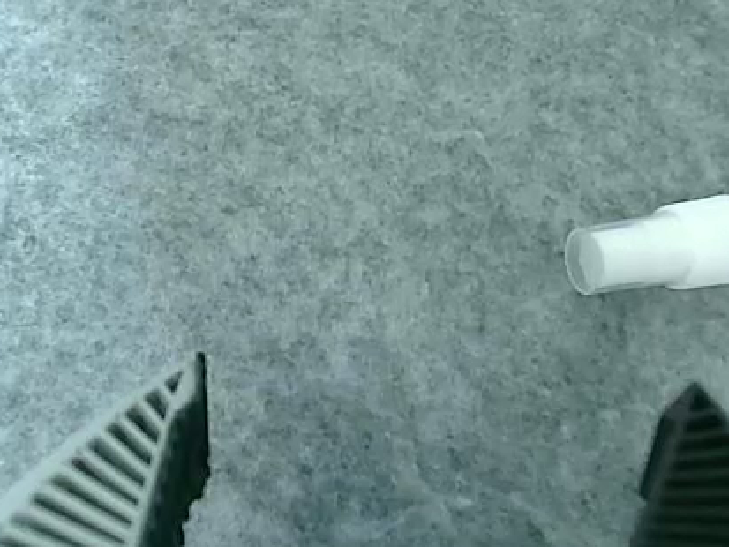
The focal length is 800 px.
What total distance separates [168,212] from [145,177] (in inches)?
0.45

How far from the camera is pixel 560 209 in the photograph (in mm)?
235

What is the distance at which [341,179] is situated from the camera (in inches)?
8.62

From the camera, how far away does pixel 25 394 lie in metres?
0.184

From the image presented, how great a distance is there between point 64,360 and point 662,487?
5.40 inches

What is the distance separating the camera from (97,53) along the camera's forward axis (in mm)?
211

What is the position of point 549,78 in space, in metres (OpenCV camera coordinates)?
(0.054, -0.058, 0.245)

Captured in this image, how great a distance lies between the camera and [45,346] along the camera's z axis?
0.187 meters

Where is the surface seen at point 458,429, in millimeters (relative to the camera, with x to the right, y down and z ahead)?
(24, 40, 211)

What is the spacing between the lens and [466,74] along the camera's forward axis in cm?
23.8

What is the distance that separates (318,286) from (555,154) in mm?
82

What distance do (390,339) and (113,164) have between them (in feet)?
0.281

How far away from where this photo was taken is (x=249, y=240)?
0.682 ft

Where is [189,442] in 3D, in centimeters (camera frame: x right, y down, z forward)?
(-2.6, 2.5, 11.7)

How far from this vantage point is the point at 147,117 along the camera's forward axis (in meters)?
0.209

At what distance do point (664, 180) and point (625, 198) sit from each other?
1.5 cm

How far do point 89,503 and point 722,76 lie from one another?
0.238 meters

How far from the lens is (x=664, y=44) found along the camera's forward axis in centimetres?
26.0
